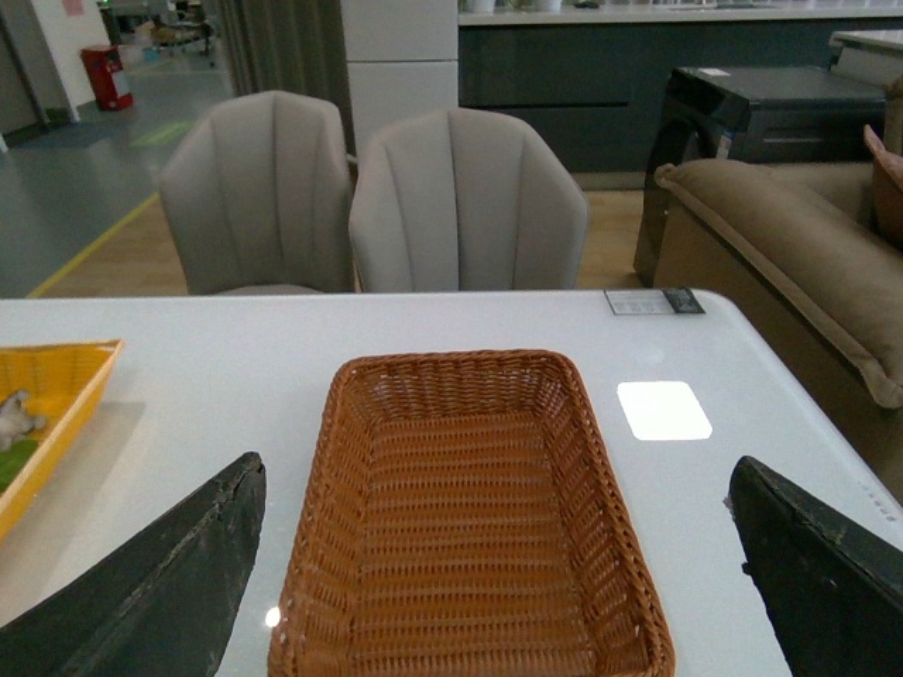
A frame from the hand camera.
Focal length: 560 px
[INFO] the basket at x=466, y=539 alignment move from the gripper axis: right: 0.4 cm; down: 30.8 cm
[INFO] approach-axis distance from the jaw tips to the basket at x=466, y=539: 25.0 cm
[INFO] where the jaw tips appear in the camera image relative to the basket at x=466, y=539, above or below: above
